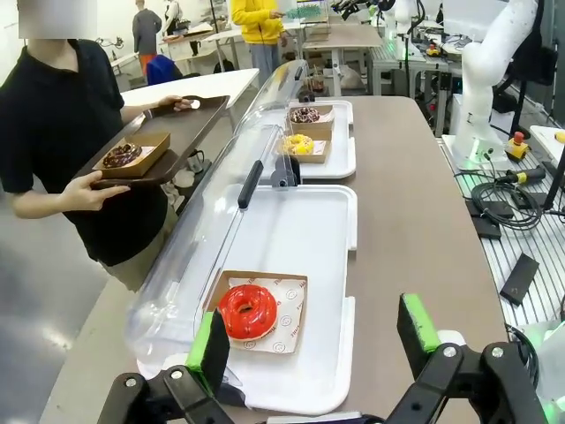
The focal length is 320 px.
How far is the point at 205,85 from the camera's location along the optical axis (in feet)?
5.116

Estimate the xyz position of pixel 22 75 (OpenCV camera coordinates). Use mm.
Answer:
(-499, -271, 424)

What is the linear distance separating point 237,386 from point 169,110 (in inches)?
28.15

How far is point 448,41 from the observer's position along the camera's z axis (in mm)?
2081

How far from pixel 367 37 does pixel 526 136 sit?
187.7 centimetres

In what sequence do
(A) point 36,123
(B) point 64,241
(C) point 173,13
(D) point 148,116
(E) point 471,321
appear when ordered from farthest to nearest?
(C) point 173,13 → (B) point 64,241 → (D) point 148,116 → (A) point 36,123 → (E) point 471,321

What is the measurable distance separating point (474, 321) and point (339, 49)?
86.43 inches

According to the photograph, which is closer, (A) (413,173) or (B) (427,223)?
(B) (427,223)

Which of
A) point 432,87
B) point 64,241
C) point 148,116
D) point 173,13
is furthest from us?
point 173,13

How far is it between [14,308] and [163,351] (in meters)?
2.194

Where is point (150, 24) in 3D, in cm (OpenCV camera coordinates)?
(-150.4, -220.2, 299.3)

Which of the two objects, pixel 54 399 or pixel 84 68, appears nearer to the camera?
pixel 84 68

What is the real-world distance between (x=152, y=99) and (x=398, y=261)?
1496 mm

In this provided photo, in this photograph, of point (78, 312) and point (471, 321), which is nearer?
point (471, 321)

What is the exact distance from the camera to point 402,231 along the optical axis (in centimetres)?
57.7

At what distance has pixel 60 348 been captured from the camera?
1381mm

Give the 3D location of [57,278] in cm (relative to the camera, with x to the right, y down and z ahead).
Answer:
(-153.3, 42.4, 178.9)

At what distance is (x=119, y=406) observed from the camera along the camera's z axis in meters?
0.073

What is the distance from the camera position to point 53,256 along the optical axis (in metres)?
1.960

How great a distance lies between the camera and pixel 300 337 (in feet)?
1.432

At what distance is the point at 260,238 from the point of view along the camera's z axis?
0.596 metres

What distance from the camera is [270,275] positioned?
49.6 centimetres

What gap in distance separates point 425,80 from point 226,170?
8.752 feet
